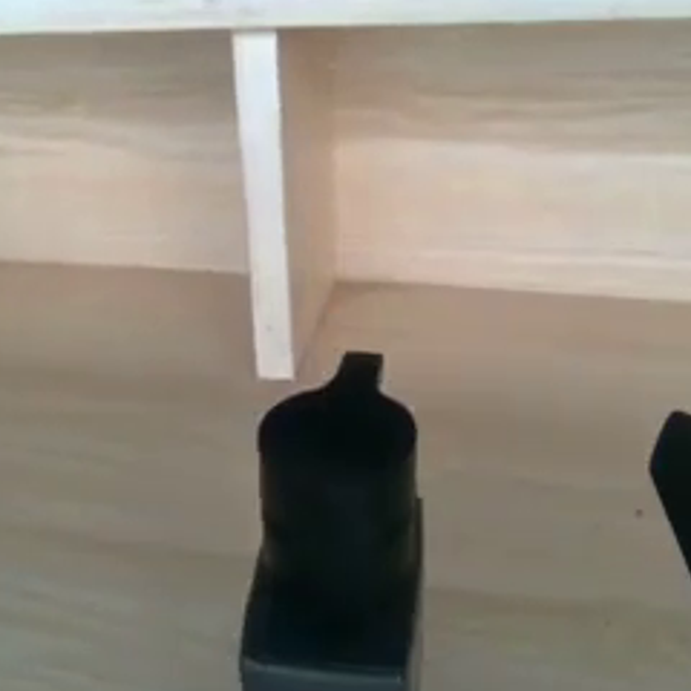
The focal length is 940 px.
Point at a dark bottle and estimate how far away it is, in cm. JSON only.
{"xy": [335, 591], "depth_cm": 18.4}
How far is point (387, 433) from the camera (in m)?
0.172
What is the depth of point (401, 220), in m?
0.469
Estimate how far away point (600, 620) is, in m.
0.314
